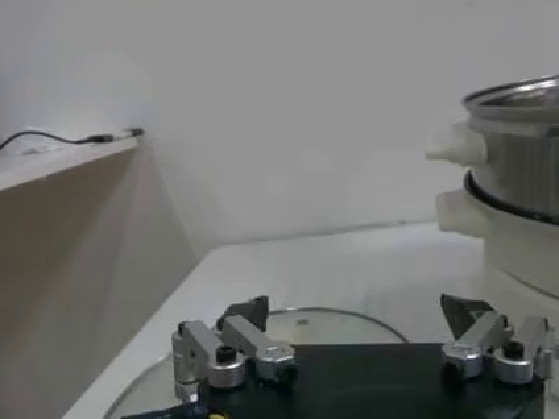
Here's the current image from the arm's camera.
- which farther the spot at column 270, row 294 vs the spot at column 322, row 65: spot at column 322, row 65
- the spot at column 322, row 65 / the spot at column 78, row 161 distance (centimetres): 37
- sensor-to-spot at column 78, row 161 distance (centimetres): 62
